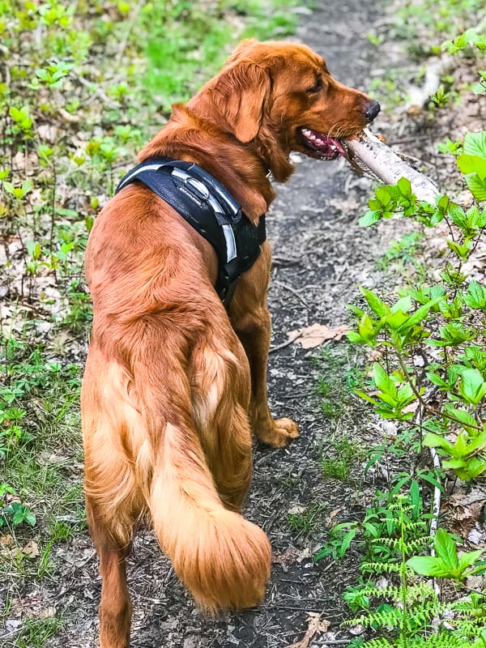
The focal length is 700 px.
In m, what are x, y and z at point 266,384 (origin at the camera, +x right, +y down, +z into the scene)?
(0.13, 0.34, 3.87)

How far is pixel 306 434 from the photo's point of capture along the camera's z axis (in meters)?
4.04

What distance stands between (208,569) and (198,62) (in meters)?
6.60

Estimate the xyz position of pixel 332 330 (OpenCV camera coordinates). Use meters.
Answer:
(0.60, 0.05, 4.65)

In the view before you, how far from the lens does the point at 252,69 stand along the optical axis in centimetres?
344

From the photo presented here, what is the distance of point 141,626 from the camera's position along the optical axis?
313 cm

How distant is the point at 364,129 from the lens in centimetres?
381

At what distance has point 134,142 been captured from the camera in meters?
6.10

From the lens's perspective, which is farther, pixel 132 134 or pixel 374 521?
pixel 132 134

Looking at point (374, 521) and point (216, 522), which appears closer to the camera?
point (216, 522)

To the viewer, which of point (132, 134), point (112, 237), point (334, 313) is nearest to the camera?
point (112, 237)

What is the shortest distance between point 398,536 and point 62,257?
261 centimetres

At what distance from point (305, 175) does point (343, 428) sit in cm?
310

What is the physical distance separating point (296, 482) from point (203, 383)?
1.45m

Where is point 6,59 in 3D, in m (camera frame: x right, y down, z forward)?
(-2.18, -2.43, 6.39)

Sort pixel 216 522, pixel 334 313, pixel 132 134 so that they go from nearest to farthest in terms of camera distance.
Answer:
pixel 216 522 → pixel 334 313 → pixel 132 134

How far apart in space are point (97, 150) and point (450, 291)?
8.75ft

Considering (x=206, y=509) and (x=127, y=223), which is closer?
(x=206, y=509)

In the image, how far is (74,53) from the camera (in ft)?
20.5

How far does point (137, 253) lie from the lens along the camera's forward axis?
2824 millimetres

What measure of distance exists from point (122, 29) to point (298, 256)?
4.10 meters

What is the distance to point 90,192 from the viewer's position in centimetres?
552

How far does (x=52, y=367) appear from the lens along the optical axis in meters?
4.12
